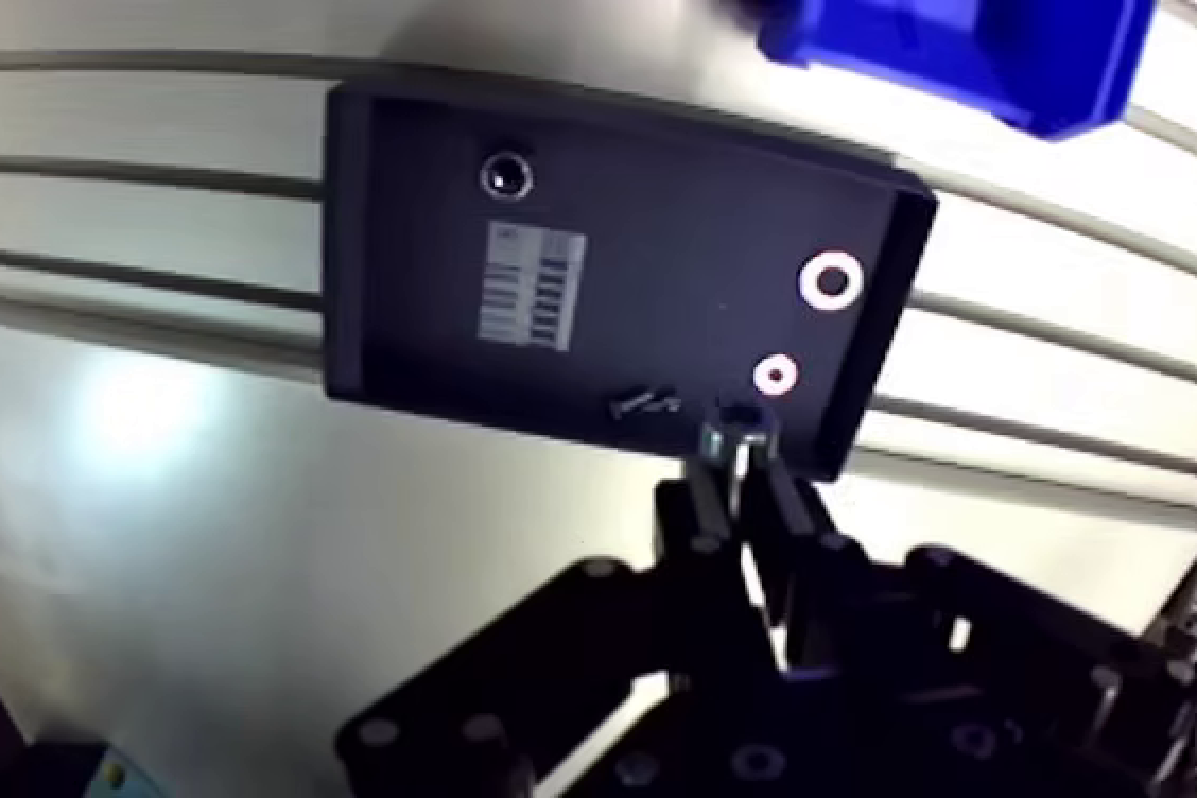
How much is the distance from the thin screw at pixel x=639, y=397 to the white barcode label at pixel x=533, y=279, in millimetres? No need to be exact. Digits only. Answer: 64
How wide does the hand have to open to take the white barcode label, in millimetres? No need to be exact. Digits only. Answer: 36
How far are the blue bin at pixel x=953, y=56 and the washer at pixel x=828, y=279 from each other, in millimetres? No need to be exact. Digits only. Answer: 98
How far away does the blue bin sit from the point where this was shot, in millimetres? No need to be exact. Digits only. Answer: 234
